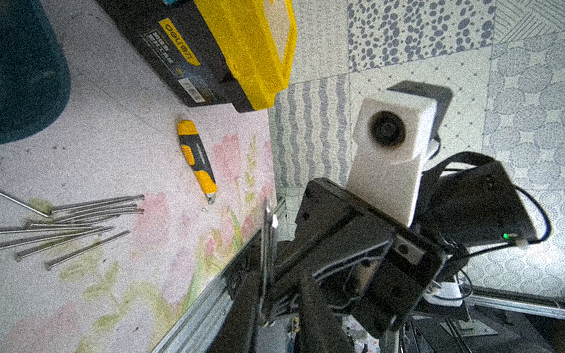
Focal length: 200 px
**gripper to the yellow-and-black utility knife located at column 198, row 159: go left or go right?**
left

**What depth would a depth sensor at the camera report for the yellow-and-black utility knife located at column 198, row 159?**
338 millimeters

